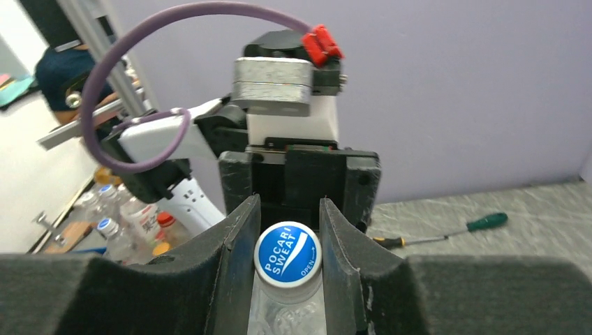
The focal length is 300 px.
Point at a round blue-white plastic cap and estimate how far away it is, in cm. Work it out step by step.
Location: (288, 256)
Endpoints: (287, 221), (287, 303)
Size in the image = 303 - 221 = 82 px
Actual size ~ 3.3 cm
Depth = focal length * actual size / size in the image = 300 * 3.3 / 82 = 12.1 cm
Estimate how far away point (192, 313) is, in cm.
6.1
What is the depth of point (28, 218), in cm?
226.6
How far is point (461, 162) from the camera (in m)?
0.741
